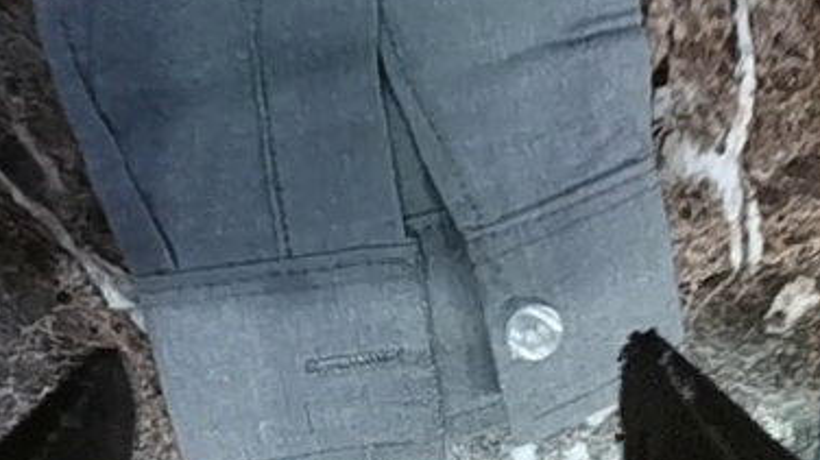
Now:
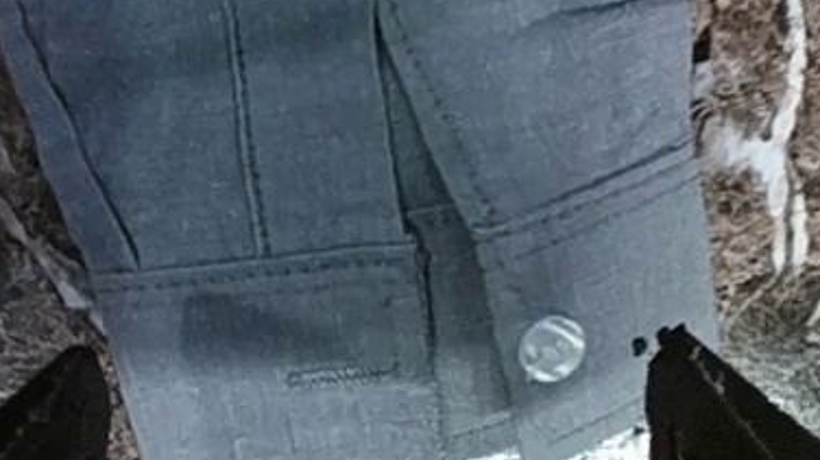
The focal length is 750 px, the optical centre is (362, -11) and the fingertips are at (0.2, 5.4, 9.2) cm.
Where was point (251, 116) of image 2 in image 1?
[274, 138]
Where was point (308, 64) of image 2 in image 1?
[322, 93]
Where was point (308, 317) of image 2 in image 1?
[324, 310]
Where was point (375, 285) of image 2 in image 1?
[381, 282]
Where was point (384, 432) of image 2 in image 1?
[391, 413]
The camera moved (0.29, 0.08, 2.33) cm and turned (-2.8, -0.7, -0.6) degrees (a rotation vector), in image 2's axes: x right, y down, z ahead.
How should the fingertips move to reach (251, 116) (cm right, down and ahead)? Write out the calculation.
Match in image 1: (274, 138)
Lens distortion: small
Without the rotation = (274, 138) rotated by (2.8, 0.7, 0.6) degrees = (283, 99)
Parallax in x = 283 - 251 = 32 px
Pixels from centre = 283 - 362 = -79 px
Depth = (focal length × move right - pixels from centre × move ahead) / parallax = (750 × 0.29 - (-79) × 2.33) / 32 = (217.5 - (-184.07)) / 32 = 401.57 / 32 = 12.5 cm
Right of the camera = (x - centre x) × depth / focal length = (251 - 362) × 12.5 / 750 = -1.9 cm
Down from the camera = (y - centre y) × depth / focal length = (116 - (-11)) × 12.5 / 750 = 2.1 cm
Offset = (right, down, depth) - fingertips = (-1.9, 2.1, 12.5) - (0.2, 5.4, 9.2) = (-2.1, -3.3, 3.3) cm
Would the fingertips close on that exact spot? no
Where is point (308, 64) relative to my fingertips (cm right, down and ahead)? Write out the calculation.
Match in image 1: (322, 93)
Lens distortion: small
Without the rotation = (322, 93) rotated by (2.8, 0.7, 0.6) degrees = (330, 55)
Parallax in x = 330 - 308 = 22 px
Pixels from centre = 330 - 362 = -32 px
Depth = (focal length × move right - pixels from centre × move ahead) / parallax = (750 × 0.29 - (-32) × 2.33) / 22 = (217.5 - (-74.56)) / 22 = 292.06 / 22 = 13.3 cm
Right of the camera = (x - centre x) × depth / focal length = (308 - 362) × 13.3 / 750 = -1.0 cm
Down from the camera = (y - centre y) × depth / focal length = (64 - (-11)) × 13.3 / 750 = 1.3 cm
Offset = (right, down, depth) - fingertips = (-1.0, 1.3, 13.3) - (0.2, 5.4, 9.2) = (-1.2, -4.1, 4.1) cm
Would the fingertips close on that exact spot? no
